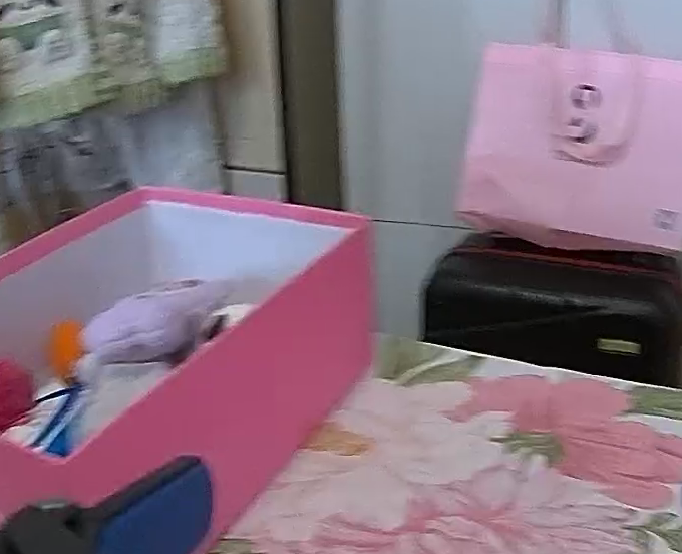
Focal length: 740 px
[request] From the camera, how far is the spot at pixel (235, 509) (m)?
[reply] I'd say 0.390 m.
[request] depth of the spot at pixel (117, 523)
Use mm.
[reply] 99 mm from the camera.
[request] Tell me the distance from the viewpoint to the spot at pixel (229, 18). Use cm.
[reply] It's about 131.6 cm away.
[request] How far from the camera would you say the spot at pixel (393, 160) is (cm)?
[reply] About 118.1 cm from the camera.
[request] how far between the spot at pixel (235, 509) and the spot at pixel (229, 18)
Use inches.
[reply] The distance is about 43.9 in.
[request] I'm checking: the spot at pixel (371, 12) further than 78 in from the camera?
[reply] No.
